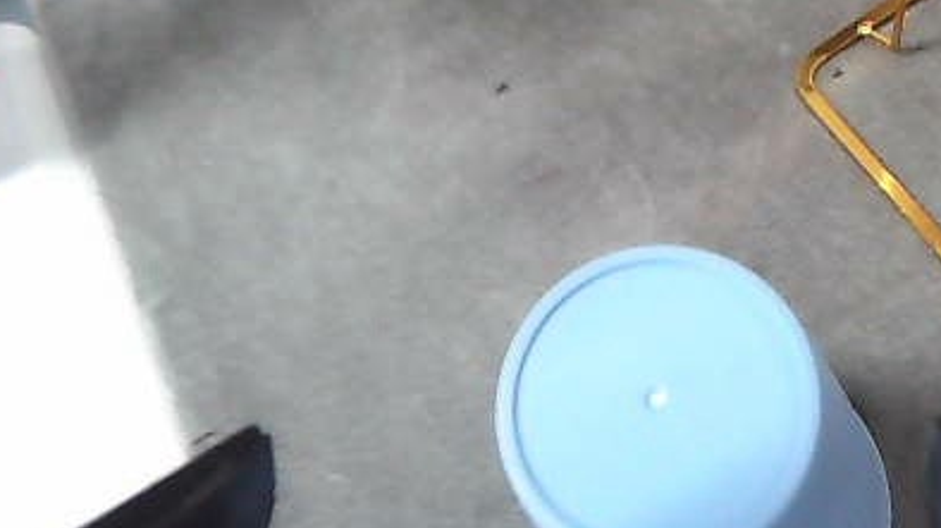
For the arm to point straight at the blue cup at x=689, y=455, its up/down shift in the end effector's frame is 3.3 centimeters down.
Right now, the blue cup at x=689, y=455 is 6.0 centimeters from the gripper tips.
